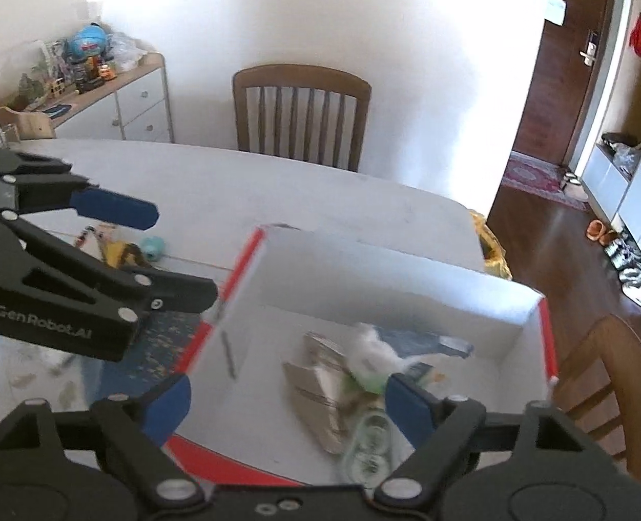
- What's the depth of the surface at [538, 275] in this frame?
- 170.1 centimeters
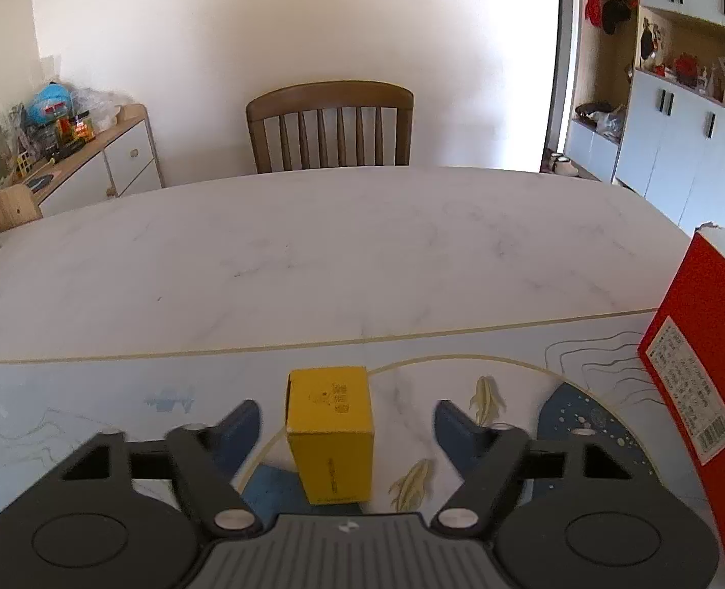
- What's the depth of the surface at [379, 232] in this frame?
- 35.9 centimeters
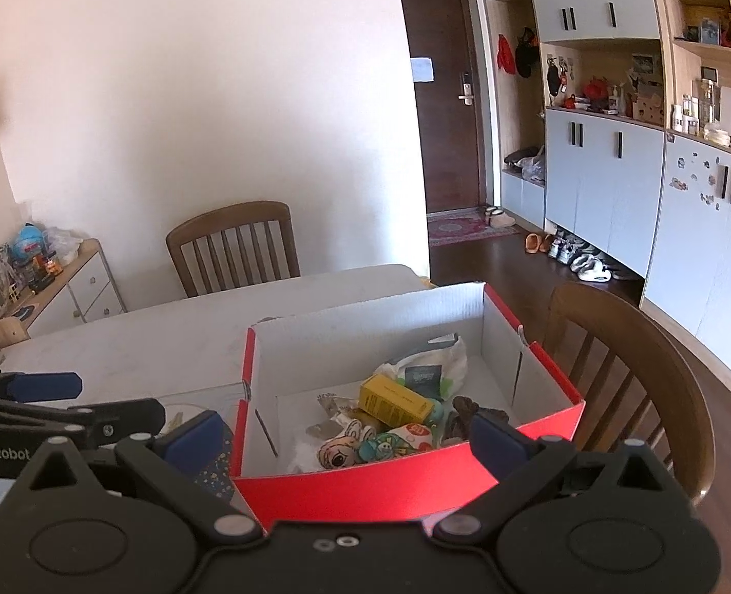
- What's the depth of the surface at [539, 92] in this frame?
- 254.0 centimeters
